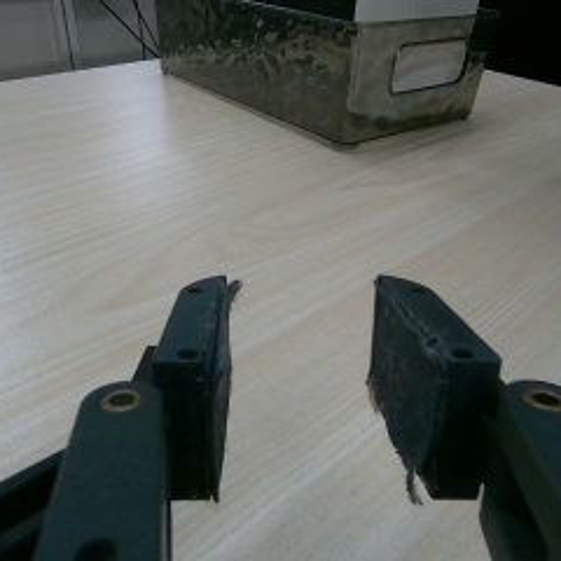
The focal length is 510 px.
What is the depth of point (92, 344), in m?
0.19
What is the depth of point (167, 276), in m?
0.23
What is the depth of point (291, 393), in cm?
17.6
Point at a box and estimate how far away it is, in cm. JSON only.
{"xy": [328, 71], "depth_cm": 33.5}
